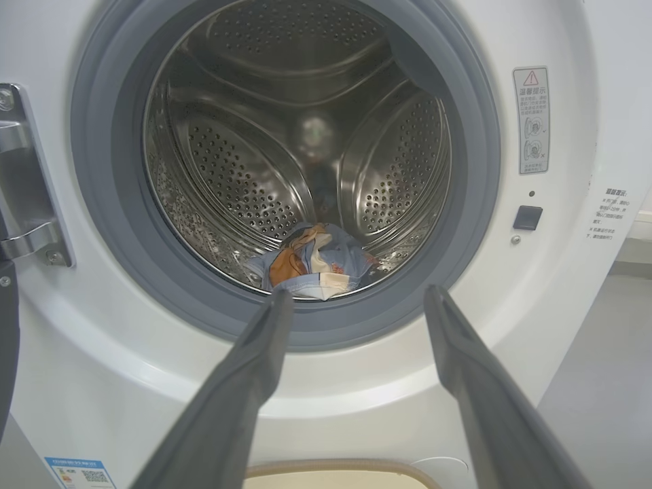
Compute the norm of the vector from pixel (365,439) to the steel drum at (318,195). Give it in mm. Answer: 417
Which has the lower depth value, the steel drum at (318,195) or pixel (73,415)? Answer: pixel (73,415)
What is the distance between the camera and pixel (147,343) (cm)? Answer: 33.8
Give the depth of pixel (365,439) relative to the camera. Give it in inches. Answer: 15.1
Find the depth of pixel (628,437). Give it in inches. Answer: 21.9
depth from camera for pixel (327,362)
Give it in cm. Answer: 35.2
